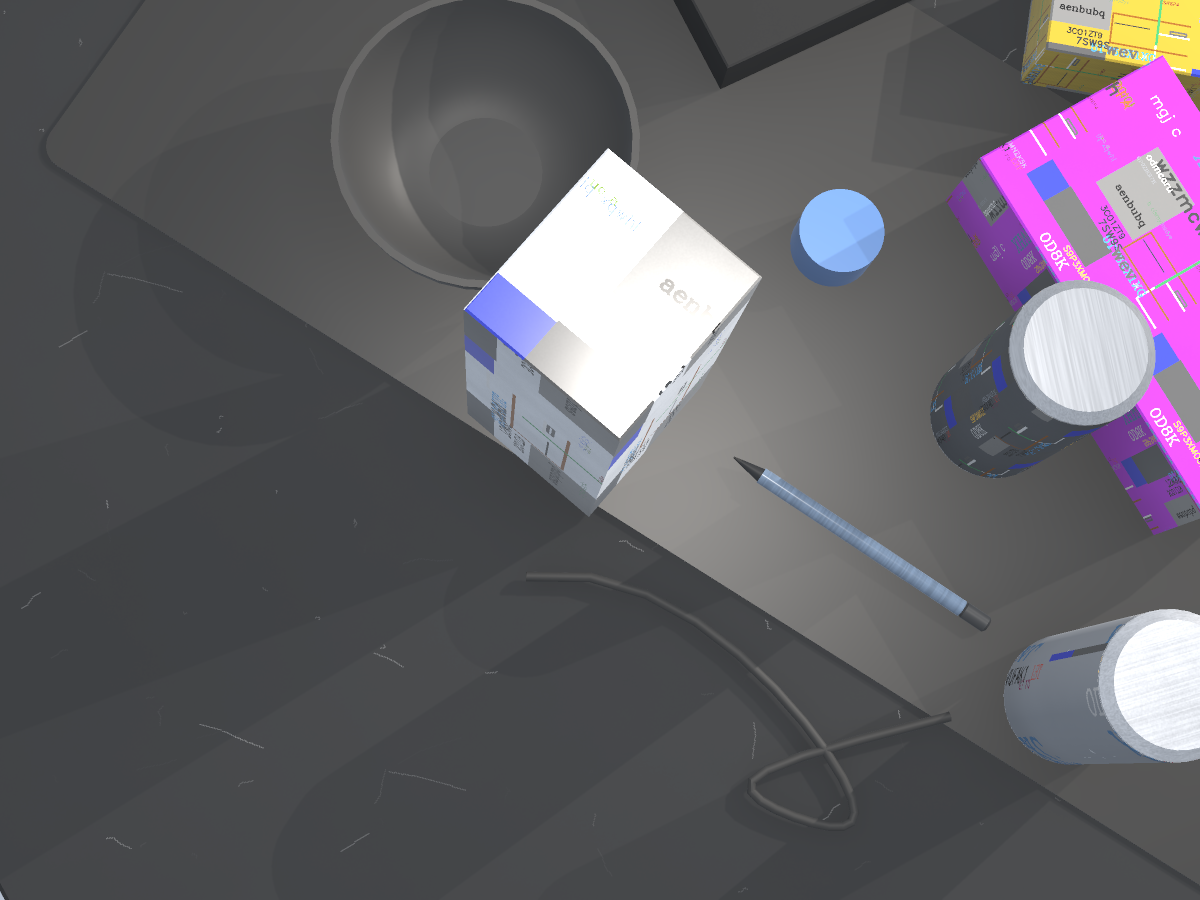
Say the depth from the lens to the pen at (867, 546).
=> Approx. 808mm
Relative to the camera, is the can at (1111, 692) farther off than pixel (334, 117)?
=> No
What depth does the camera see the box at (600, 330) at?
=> Approx. 633mm
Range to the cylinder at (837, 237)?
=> Approx. 811mm
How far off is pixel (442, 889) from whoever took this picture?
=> Approx. 783mm
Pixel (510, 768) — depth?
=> Approx. 793mm
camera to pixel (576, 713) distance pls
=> Approx. 798mm
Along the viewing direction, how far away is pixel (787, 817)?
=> Approx. 791mm
